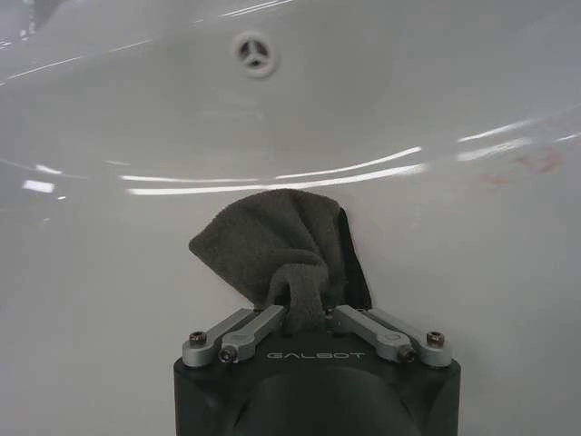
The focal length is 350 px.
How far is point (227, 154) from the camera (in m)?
0.257
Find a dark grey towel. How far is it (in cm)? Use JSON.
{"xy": [279, 244], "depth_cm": 19.6}
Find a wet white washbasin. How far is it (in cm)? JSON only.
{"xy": [428, 113], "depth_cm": 21.3}
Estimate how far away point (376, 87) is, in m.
0.211
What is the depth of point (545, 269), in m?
0.190
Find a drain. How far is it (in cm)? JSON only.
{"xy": [252, 50], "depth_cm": 21.0}
